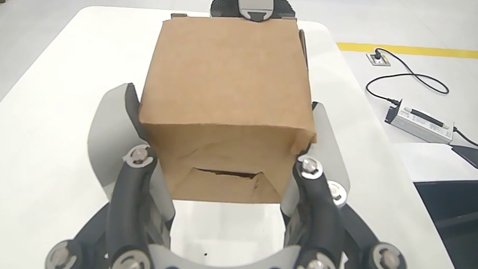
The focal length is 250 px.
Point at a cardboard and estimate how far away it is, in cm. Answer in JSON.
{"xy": [228, 121], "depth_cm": 9.9}
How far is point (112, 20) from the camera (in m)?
0.550
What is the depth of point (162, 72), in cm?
11.8
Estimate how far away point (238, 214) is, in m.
0.276
